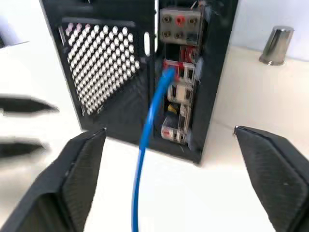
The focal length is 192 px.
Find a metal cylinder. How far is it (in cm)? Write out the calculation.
Location: (276, 44)
Opposite edges: (267, 42), (287, 48)
Span in the image = sqrt((287 - 267)^2 + (48 - 42)^2) = 21 px
Actual span ≈ 4.7 cm
Distance = focal length * actual span / span in the image = 192 * 4.7 / 21 = 43.0 cm
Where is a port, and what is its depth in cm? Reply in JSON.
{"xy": [174, 67], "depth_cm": 19.0}
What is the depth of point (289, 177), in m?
0.06
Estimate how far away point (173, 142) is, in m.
0.25
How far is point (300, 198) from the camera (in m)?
0.06
